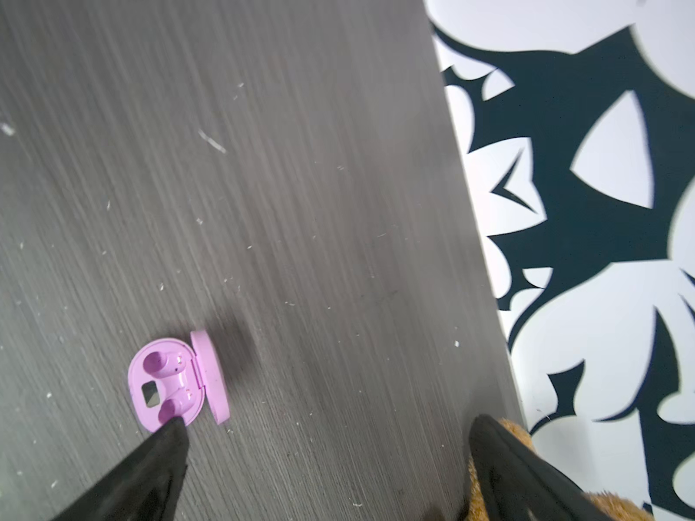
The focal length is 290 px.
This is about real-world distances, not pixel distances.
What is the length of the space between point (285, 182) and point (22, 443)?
24.0 cm

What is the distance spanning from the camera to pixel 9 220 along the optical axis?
0.165 m

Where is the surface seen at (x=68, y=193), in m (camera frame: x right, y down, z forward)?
(-0.181, -0.041, 0.182)

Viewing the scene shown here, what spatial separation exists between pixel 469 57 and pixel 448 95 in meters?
0.050

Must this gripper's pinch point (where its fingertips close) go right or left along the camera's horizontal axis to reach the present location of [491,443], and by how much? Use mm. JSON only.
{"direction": "right", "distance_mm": 44}

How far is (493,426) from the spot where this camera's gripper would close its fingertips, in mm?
47

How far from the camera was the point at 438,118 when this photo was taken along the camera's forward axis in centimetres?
42.2

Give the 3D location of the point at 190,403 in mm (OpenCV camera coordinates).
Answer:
(-108, 92, 196)

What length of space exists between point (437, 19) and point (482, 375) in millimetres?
487

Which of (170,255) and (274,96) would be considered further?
(274,96)

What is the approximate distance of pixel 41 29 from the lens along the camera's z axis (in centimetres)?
18.1

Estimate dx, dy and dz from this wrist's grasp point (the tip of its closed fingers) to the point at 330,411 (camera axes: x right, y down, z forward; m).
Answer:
(-0.013, 0.083, 0.183)

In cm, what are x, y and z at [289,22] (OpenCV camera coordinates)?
(-5.9, -22.3, 29.1)

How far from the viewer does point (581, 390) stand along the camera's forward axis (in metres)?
0.444

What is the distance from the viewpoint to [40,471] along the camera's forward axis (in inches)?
6.44

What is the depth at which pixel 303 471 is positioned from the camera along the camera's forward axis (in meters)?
0.257

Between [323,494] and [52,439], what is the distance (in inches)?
8.28

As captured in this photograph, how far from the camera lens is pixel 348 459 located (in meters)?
0.285

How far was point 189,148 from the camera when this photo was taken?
22.6 centimetres

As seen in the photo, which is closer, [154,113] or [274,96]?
[154,113]

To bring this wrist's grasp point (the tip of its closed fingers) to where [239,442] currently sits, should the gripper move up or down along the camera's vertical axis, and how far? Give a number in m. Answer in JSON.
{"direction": "down", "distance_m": 0.084}

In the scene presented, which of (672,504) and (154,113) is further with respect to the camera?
(672,504)

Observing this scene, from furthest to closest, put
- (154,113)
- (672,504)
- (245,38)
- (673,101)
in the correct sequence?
(672,504) → (673,101) → (245,38) → (154,113)

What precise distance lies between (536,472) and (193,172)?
0.254 m

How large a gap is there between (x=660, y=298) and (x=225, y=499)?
49.4cm

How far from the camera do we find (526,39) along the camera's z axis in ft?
1.201

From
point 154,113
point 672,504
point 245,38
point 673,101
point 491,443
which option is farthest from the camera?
point 672,504
